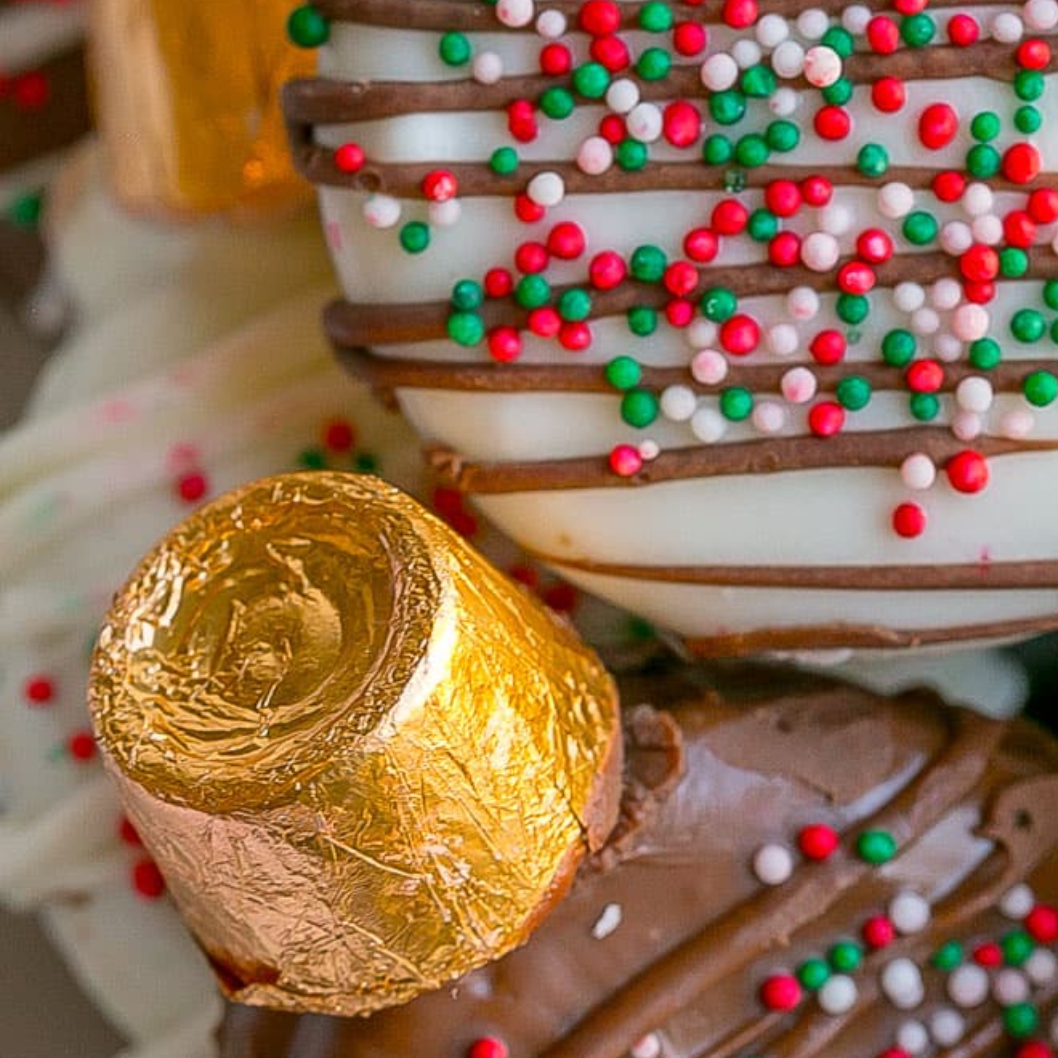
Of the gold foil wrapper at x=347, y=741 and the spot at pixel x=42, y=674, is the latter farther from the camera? yes
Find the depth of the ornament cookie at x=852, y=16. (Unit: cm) 17
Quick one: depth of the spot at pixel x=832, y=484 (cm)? 17
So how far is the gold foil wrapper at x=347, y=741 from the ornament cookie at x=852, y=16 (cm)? 4
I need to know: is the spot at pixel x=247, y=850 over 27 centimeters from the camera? no
